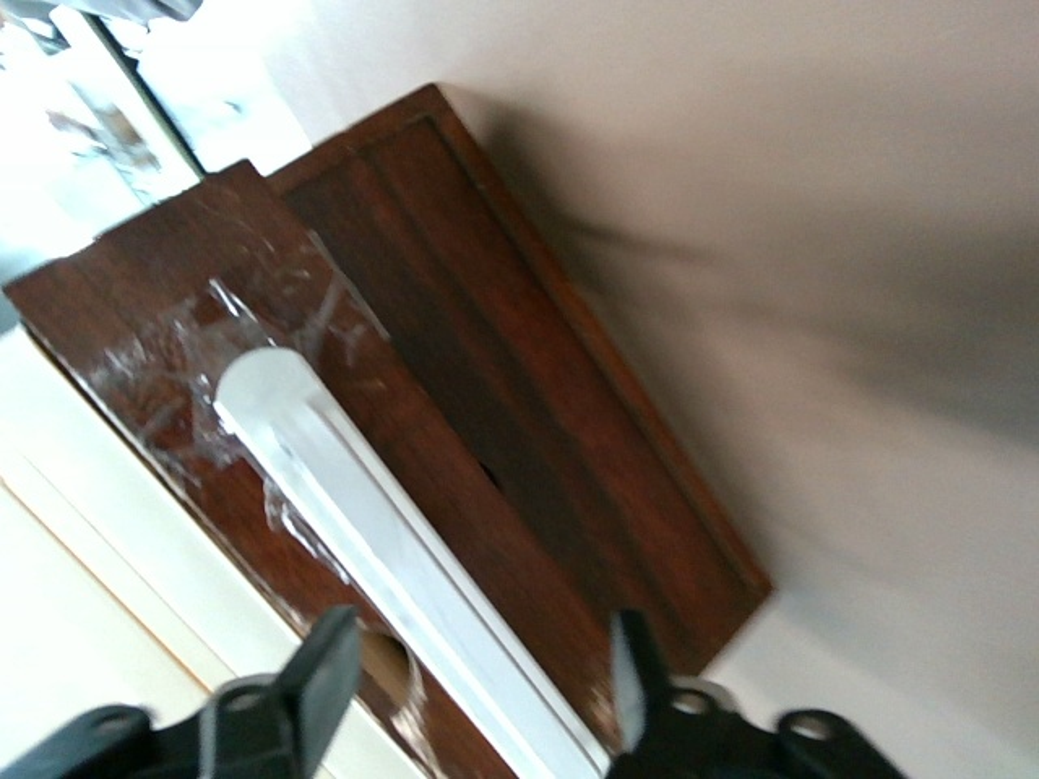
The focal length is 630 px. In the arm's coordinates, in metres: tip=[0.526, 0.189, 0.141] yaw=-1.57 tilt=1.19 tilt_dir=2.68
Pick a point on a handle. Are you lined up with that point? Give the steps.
Handle: at (390, 559)
Spot straight below the gripper: (826, 273)
Offset right in the image ≈ -0.039 m
Offset up in the image ≈ -0.056 m
Image right, in the arm's axes = (cos(yaw), sin(yaw)) = (cos(-1.57), sin(-1.57)) = (0.001, -1.000)
Image up, in the arm's axes = (-sin(yaw), cos(yaw)) = (1.000, 0.001)
Move = offset right · image right + offset up · image up = -0.039 · (0.001, -1.000) + (-0.056) · (1.000, 0.001) = (-0.056, 0.039) m
Goal = tip + move = (0.526, 0.189) + (-0.056, 0.039) = (0.470, 0.228) m
Distance to move = √((-0.056)² + 0.039²) = 0.068 m
Lined up (within 0.02 m)? 0.068 ≥ 0.02, so no
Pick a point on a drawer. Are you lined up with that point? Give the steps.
Drawer: at (536, 469)
Spot straight below the gripper: (826, 273)
Offset right in the image ≈ -0.051 m
Offset up in the image ≈ -0.160 m
Image right, in the arm's axes = (cos(yaw), sin(yaw)) = (cos(-1.57), sin(-1.57)) = (0.001, -1.000)
Image up, in the arm's axes = (-sin(yaw), cos(yaw)) = (1.000, 0.001)
Move = offset right · image right + offset up · image up = -0.051 · (0.001, -1.000) + (-0.160) · (1.000, 0.001) = (-0.160, 0.051) m
Goal = tip + move = (0.526, 0.189) + (-0.160, 0.051) = (0.366, 0.240) m
Distance to move = √((-0.160)² + 0.051²) = 0.168 m
Lined up (within 0.02 m)? 0.168 ≥ 0.02, so no
